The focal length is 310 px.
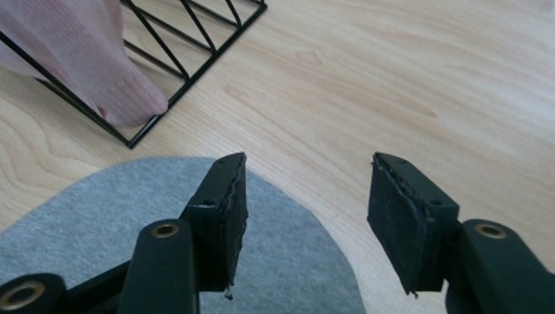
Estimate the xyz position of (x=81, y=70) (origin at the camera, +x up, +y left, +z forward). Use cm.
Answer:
(4.7, 10.6, 16.6)

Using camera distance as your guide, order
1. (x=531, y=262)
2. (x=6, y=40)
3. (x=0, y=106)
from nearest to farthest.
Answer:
(x=531, y=262)
(x=6, y=40)
(x=0, y=106)

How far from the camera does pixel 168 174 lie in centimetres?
19.7

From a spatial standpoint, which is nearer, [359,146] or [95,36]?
[95,36]

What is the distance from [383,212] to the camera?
92 mm

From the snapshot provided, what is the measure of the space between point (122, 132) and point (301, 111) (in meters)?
0.13

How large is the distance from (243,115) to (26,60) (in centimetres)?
12.3

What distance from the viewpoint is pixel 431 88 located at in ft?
0.73

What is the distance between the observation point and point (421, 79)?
0.23m

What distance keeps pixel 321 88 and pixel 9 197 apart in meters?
0.22

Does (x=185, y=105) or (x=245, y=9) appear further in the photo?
(x=245, y=9)

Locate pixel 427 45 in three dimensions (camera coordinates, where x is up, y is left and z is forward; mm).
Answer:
(87, -118, 238)

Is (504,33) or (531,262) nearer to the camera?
(531,262)

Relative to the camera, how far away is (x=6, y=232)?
185mm

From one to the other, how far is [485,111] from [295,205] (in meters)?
0.15

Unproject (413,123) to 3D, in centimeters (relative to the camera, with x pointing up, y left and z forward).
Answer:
(2.3, -9.5, 21.2)

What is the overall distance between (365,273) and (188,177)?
12.2 cm

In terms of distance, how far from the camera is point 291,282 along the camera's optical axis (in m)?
0.17

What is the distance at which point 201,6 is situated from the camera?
260mm

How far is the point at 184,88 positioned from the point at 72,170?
9.3cm

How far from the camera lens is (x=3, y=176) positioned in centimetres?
20.8

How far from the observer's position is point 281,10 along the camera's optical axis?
10.14 inches

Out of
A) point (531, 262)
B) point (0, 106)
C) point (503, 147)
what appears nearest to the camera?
point (531, 262)
